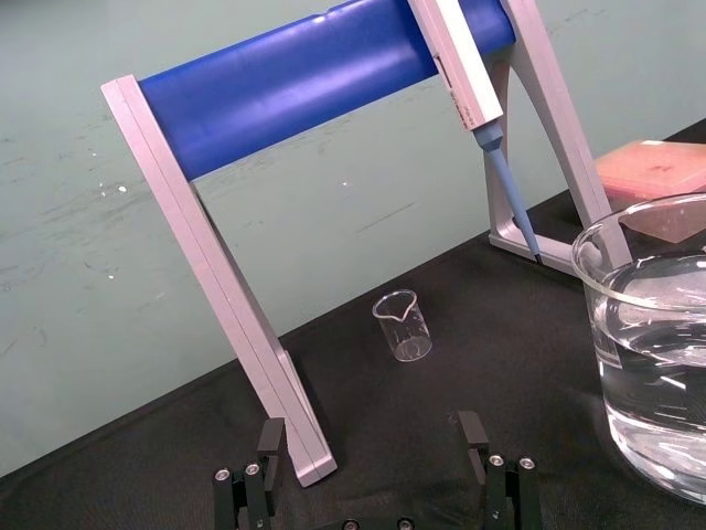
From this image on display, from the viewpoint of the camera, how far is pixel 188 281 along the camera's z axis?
0.701 m

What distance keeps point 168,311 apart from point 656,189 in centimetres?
67.2

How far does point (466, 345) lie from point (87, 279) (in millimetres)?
579

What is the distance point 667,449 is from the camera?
19.8cm

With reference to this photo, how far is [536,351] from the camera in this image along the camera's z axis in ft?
1.031

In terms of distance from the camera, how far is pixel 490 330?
35.1 centimetres

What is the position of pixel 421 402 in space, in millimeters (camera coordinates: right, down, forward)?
(48, 100, 320)

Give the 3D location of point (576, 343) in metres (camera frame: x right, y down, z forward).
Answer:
(0.154, 0.055, 0.306)

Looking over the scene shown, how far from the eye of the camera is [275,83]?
25.8 centimetres

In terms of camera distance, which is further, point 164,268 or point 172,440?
point 164,268

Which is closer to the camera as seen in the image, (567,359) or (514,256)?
(567,359)

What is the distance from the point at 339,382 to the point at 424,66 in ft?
0.831

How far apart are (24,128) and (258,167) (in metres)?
0.292

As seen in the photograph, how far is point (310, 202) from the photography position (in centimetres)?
70.6

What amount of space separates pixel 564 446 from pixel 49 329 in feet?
2.389

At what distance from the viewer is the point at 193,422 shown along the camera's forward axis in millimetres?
397

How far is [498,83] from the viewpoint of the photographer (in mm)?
333

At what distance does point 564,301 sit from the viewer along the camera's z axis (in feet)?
1.128

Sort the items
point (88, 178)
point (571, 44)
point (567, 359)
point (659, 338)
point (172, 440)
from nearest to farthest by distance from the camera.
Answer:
point (659, 338)
point (567, 359)
point (172, 440)
point (88, 178)
point (571, 44)

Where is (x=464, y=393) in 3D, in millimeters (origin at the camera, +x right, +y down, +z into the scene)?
(77, 91, 309)

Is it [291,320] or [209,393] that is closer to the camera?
[209,393]

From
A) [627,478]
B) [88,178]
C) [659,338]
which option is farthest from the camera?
[88,178]

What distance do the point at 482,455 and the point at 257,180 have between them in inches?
22.60
